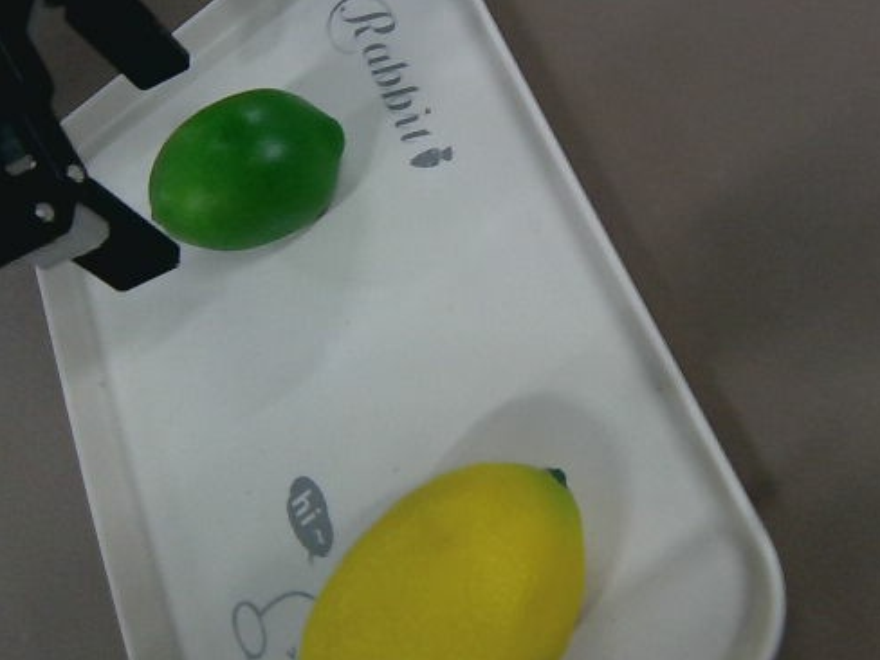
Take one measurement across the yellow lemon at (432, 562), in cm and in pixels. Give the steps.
Physical size ≈ 6.9 cm
Endpoints: (343, 562), (585, 562)
Size in pixels = 585 - 343 = 242 px
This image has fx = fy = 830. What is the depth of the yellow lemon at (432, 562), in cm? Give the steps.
Depth = focal length × physical size / size in pixels = 830 × 6.9 / 242 = 23.7 cm
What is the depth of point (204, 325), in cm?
32.8
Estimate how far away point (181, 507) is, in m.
0.314
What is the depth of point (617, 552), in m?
0.250
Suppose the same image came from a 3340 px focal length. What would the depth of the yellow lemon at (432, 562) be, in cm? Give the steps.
Depth = focal length × physical size / size in pixels = 3340 × 6.9 / 242 = 95.2 cm
